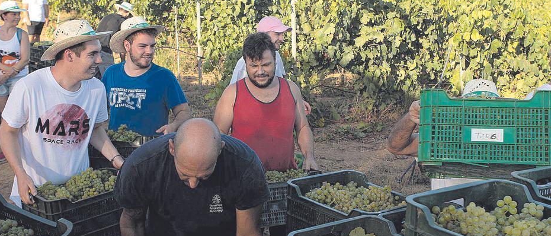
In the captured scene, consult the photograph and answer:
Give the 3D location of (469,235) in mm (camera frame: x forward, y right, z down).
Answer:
(1862, 647, 391)

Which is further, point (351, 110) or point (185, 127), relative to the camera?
point (351, 110)

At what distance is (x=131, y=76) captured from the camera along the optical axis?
167 inches

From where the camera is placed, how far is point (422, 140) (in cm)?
297

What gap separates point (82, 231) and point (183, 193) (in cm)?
80

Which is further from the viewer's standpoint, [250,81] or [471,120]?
[250,81]

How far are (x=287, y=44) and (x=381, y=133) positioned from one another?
7.01 ft

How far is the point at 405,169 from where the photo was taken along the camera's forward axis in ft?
24.3

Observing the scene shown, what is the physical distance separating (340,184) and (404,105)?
6327 millimetres

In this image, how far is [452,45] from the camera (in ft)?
28.3

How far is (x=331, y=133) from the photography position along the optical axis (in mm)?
9030

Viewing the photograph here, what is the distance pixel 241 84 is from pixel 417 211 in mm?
2154

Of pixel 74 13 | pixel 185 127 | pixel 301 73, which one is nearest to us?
pixel 185 127

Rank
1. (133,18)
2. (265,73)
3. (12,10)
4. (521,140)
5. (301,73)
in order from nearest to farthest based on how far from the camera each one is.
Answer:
1. (521,140)
2. (265,73)
3. (133,18)
4. (12,10)
5. (301,73)

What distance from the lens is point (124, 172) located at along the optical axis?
8.59ft

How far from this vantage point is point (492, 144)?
2.93m

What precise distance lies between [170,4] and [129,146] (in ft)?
36.0

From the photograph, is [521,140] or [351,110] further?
[351,110]

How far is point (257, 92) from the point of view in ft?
12.7

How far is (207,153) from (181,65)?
12.3 meters

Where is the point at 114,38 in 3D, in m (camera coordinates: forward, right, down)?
(4.53, -1.35, -0.67)

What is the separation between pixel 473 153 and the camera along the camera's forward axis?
116 inches

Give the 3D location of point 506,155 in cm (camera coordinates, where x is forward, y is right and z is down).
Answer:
(293, 121, 20)
